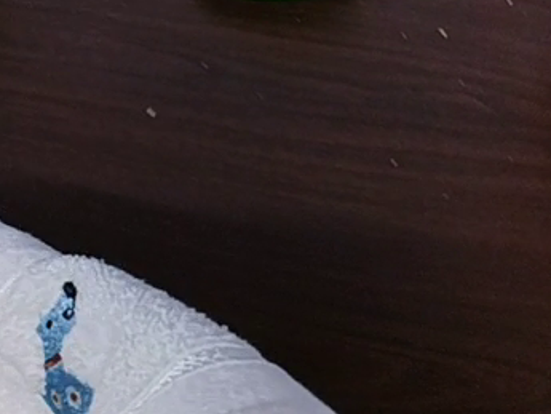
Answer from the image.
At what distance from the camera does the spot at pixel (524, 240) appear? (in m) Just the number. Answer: 0.290
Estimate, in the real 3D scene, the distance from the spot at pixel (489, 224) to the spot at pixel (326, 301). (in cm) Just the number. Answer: 10.6
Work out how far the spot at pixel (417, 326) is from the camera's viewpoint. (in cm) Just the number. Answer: 26.6
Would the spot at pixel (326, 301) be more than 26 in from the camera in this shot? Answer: No.
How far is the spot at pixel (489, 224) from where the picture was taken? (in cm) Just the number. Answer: 29.7
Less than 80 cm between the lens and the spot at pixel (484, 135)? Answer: Yes.
